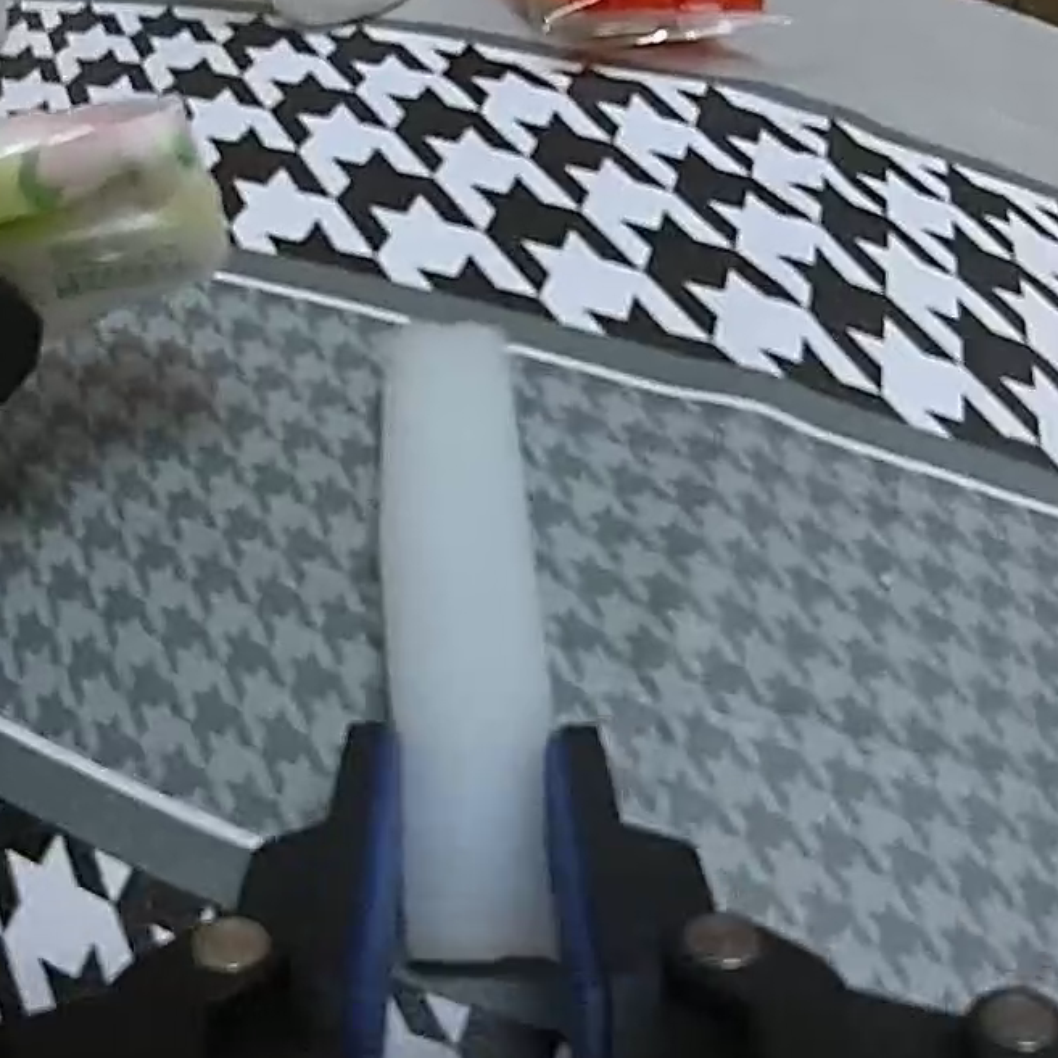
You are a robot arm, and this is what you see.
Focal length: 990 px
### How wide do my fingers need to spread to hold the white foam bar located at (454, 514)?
Close to 2.2 centimeters.

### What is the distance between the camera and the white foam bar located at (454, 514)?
Maybe 14.9 centimeters.

